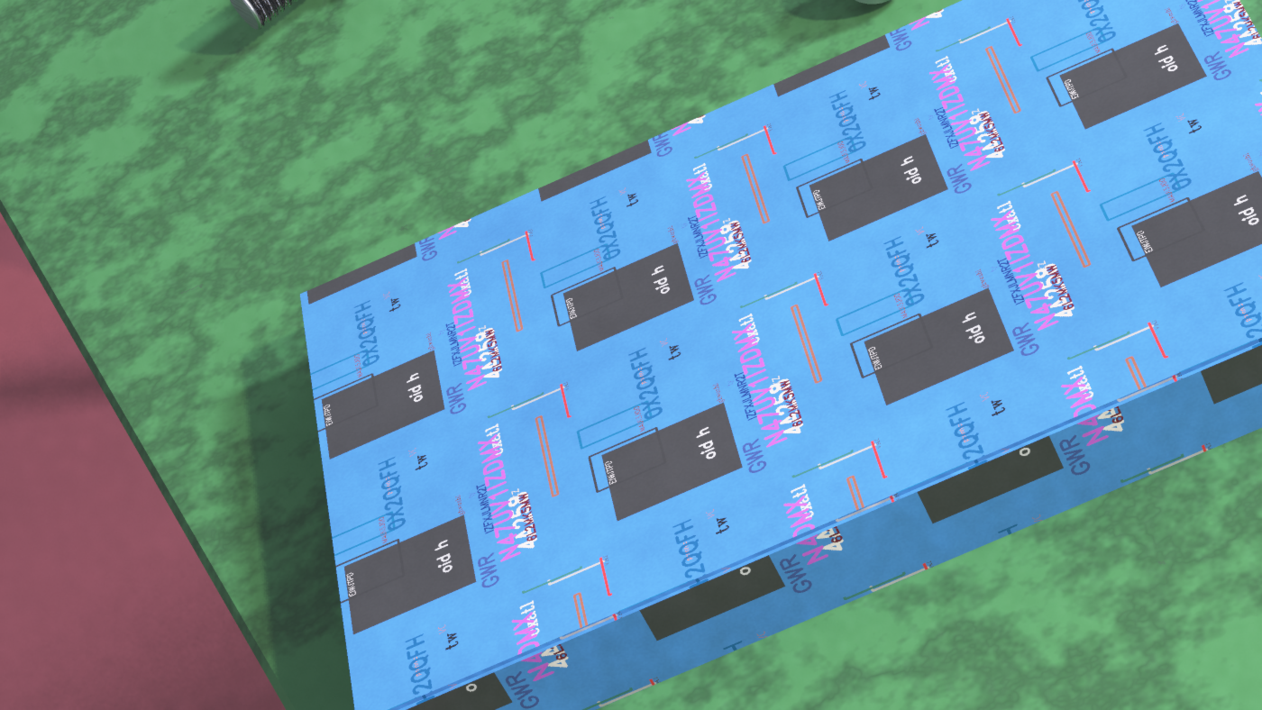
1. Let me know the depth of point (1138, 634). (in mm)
Maybe 718 mm.
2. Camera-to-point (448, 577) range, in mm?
The depth is 784 mm.
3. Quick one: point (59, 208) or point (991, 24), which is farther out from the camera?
I'd go with point (59, 208).
